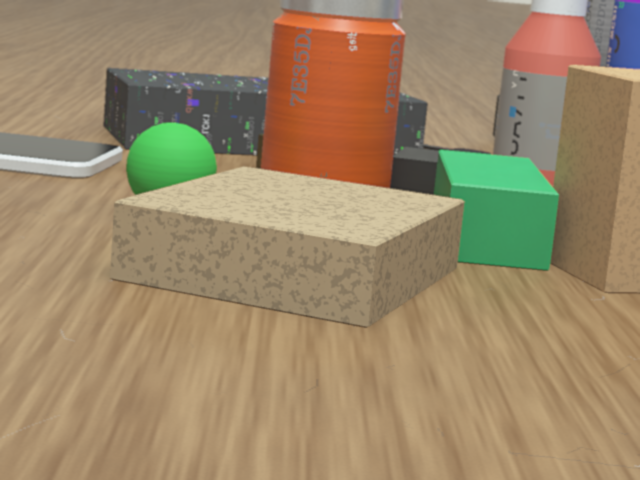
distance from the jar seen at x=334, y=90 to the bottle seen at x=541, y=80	161 millimeters
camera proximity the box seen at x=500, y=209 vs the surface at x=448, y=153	the box seen at x=500, y=209
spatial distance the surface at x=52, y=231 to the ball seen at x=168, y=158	63 millimeters
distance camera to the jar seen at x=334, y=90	621 millimeters
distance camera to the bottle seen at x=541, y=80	736 millimeters
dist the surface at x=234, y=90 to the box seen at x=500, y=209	271 millimeters
